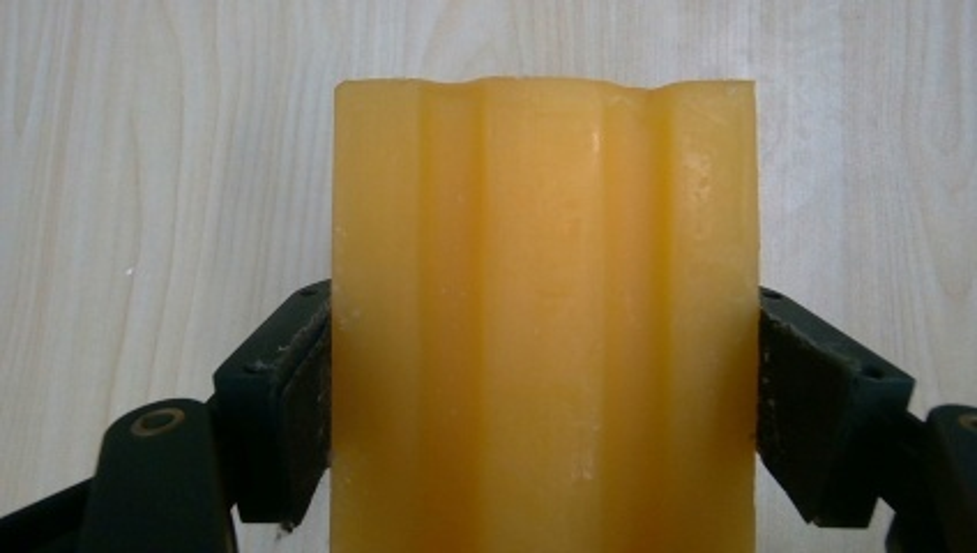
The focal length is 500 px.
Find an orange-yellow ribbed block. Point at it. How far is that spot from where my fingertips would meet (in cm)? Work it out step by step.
Where the fingertips would meet: at (531, 310), depth ~ 11.4 cm
Orange-yellow ribbed block: at (544, 199), depth ~ 7.4 cm
Ahead = object depth - fingertip depth = 7.4 - 11.4 = -4.0 cm
Right of the fingertips ~ -0.1 cm
Down from the fingertips ~ -1.9 cm
Total distance = sqrt(ahead**2 + right**2 + down**2) = sqrt((-4.0)**2 + (-0.1)**2 + (-1.9)**2) = 4.4 cm
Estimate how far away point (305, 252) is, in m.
0.188
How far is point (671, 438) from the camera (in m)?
0.076
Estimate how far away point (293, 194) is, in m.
0.190
